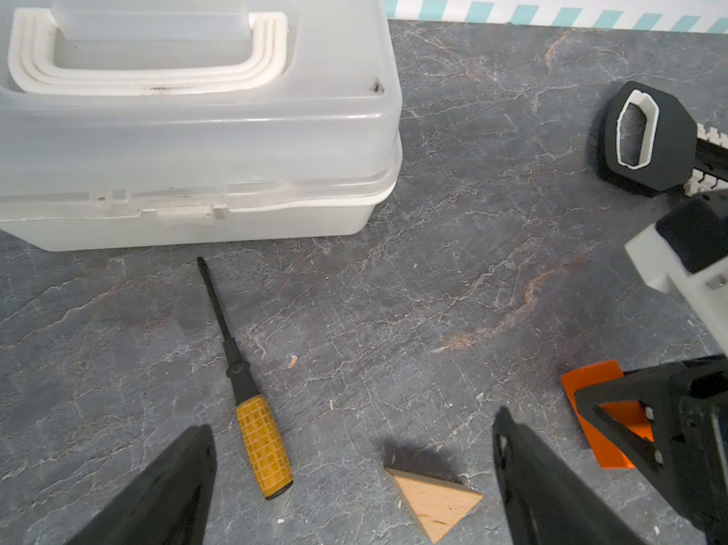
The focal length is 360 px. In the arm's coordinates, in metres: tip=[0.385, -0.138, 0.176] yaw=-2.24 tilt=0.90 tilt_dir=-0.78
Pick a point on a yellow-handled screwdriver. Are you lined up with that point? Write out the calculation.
Yellow-handled screwdriver: at (263, 447)
Spot straight below the gripper: (319, 432)
Error right in the image: about -0.035 m
Error up in the image: about -0.007 m
Image right, in the arm's axes = (cos(yaw), sin(yaw)) = (cos(-2.24), sin(-2.24)) = (-0.620, -0.784)
Image up, in the arm's axes = (-sin(yaw), cos(yaw)) = (0.784, -0.620)
Move = error right * image right + error up * image up = -0.035 * (-0.620, -0.784) + (-0.007) * (0.784, -0.620) = (0.016, 0.032) m
Target = tip + move = (0.385, -0.138) + (0.016, 0.032) = (0.401, -0.106) m
Distance to move = sqrt(0.016^2 + 0.032^2) = 0.036 m
Lined up (within 0.02 m)? 0.036 >= 0.02, so no
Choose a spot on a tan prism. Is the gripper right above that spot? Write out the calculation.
Tan prism: at (435, 502)
Spot straight below the gripper: (319, 432)
Error right in the image: about 0.069 m
Error up in the image: about -0.036 m
Image right, in the arm's axes = (cos(yaw), sin(yaw)) = (cos(-2.24), sin(-2.24)) = (-0.620, -0.784)
Image up, in the arm's axes = (-sin(yaw), cos(yaw)) = (0.784, -0.620)
Move = error right * image right + error up * image up = 0.069 * (-0.620, -0.784) + (-0.036) * (0.784, -0.620) = (-0.071, -0.032) m
Target = tip + move = (0.385, -0.138) + (-0.071, -0.032) = (0.314, -0.170) m
Distance to move = sqrt((-0.071)^2 + (-0.032)^2) = 0.078 m
Lined up (within 0.02 m)? 0.078 >= 0.02, so no
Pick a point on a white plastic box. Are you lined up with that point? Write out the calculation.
White plastic box: at (111, 106)
Spot straight below the gripper: (319, 432)
Error right in the image: about -0.107 m
Error up in the image: about 0.130 m
Image right, in the arm's axes = (cos(yaw), sin(yaw)) = (cos(-2.24), sin(-2.24)) = (-0.620, -0.784)
Image up, in the arm's axes = (-sin(yaw), cos(yaw)) = (0.784, -0.620)
Move = error right * image right + error up * image up = -0.107 * (-0.620, -0.784) + 0.130 * (0.784, -0.620) = (0.168, 0.003) m
Target = tip + move = (0.385, -0.138) + (0.168, 0.003) = (0.553, -0.135) m
Distance to move = sqrt(0.168^2 + 0.003^2) = 0.168 m
Lined up (within 0.02 m)? 0.168 >= 0.02, so no
